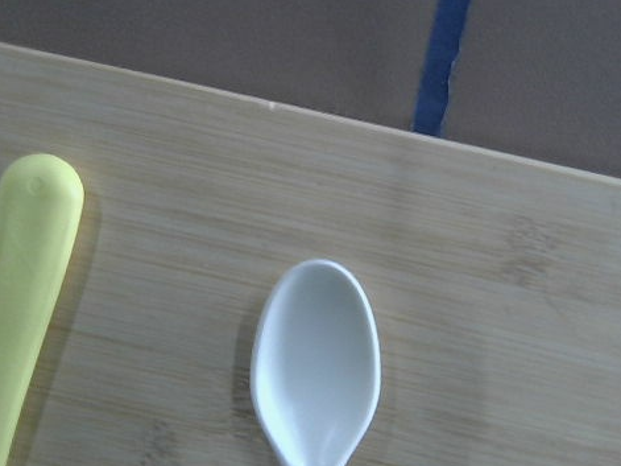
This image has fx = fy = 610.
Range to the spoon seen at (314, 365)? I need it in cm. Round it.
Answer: 16 centimetres
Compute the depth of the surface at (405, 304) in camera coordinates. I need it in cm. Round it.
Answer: 17 centimetres
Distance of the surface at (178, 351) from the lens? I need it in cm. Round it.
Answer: 17 centimetres
